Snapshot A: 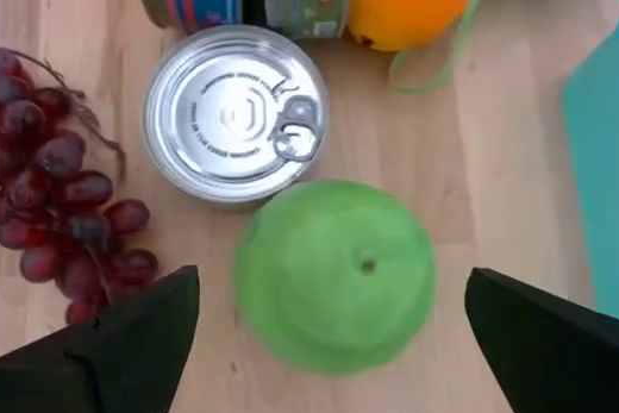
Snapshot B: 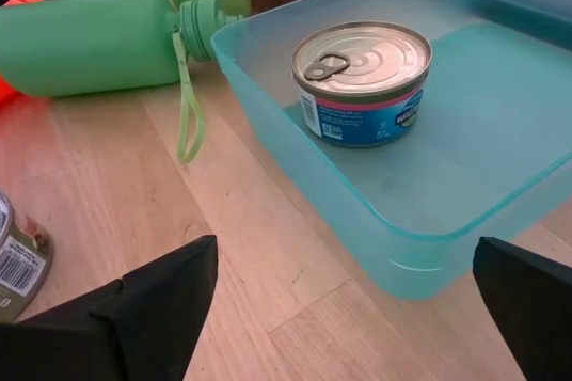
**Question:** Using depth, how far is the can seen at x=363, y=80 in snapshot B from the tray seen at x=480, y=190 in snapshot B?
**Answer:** Approximately 3.6 in.

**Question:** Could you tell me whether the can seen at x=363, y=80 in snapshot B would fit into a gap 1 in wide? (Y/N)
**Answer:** N

